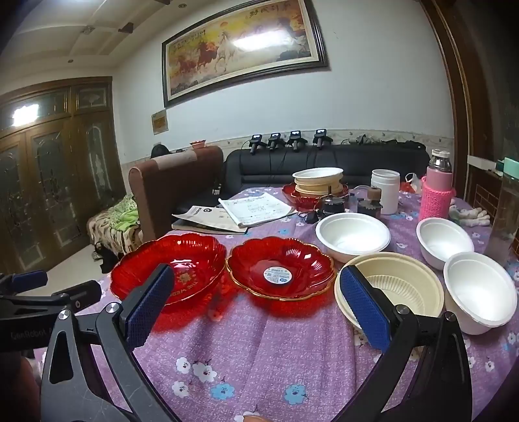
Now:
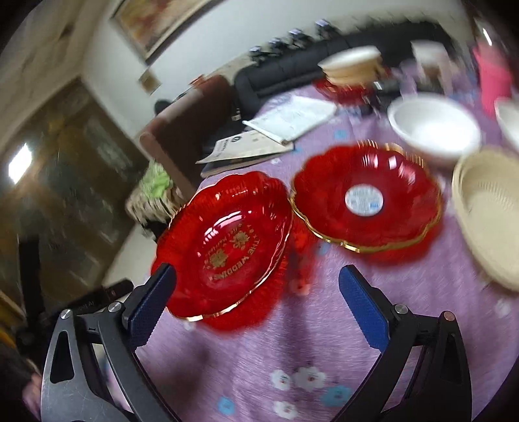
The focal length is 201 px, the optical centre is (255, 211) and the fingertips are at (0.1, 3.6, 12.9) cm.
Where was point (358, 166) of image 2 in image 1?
[282, 253]
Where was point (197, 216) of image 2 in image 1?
[159, 252]
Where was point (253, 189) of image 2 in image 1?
[205, 246]
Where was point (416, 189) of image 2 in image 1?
[318, 275]
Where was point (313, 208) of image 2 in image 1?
[240, 269]
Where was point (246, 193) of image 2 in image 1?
[200, 247]
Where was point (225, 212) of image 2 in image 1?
[180, 257]
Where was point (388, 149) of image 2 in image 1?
[311, 246]
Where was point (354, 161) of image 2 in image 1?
[281, 250]
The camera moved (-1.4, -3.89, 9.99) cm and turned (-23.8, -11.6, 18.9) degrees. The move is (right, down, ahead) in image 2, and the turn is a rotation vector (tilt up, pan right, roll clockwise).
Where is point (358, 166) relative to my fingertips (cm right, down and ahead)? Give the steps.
Same point in image 1: (282, 253)
Lens distortion: too large to triangulate
Depth ≈ 21.6 cm
Right of the camera ≈ 12.5 cm
Down from the camera ≈ -5.5 cm
Offset = (right, down, depth) - fingertips = (12.5, -5.5, 21.6) - (0.1, 3.6, 12.9) = (12.4, -9.1, 8.7) cm
Would the fingertips close on that exact spot? no
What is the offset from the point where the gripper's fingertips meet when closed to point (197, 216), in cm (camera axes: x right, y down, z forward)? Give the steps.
Same point in image 1: (159, 252)
Lens distortion: too large to triangulate
Depth ≈ 28.3 cm
Right of the camera ≈ -8.5 cm
Down from the camera ≈ 0.6 cm
Offset = (right, down, depth) - fingertips = (-8.5, 0.6, 28.3) - (0.1, 3.6, 12.9) = (-8.6, -3.0, 15.4) cm
Would the fingertips close on that exact spot? no
